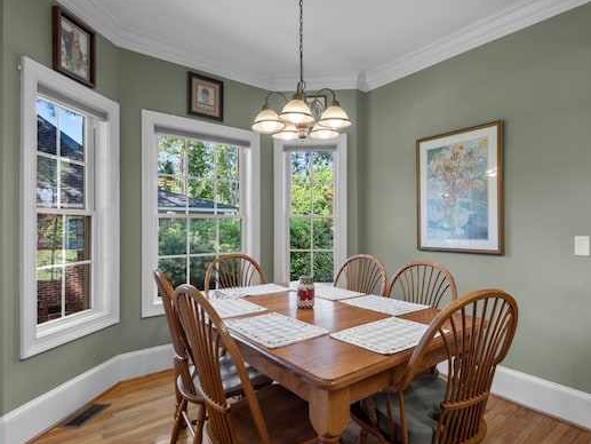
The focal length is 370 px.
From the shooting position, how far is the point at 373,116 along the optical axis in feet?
11.7

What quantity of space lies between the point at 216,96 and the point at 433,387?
290cm

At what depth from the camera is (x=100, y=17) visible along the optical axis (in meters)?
2.69

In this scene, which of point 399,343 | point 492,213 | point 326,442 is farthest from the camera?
point 492,213

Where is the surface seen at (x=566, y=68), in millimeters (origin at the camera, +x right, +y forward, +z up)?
(1720, 2218, 976)

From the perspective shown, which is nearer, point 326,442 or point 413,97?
point 326,442

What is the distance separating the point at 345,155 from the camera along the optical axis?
3585 mm

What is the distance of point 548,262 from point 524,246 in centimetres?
18

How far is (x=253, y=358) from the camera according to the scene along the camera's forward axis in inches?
58.6

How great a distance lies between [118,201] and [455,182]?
2.61m

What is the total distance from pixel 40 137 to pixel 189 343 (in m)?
1.79

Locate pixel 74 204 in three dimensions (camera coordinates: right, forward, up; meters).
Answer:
(-1.53, 2.70, 0.12)

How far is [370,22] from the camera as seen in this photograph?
2693 millimetres

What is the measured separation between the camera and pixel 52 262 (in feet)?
8.29

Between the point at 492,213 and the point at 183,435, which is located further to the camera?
the point at 492,213

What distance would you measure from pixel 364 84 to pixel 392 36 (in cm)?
73

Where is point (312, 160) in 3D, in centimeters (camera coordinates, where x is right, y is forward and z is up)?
(18, 372, 62)

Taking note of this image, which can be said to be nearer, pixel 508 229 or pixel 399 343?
pixel 399 343

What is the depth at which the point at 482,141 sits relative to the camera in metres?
2.65

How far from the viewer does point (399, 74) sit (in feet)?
10.8

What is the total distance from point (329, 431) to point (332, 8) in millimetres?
2558

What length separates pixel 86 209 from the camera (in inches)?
109

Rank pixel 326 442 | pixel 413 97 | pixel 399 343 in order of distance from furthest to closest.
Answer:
1. pixel 413 97
2. pixel 399 343
3. pixel 326 442
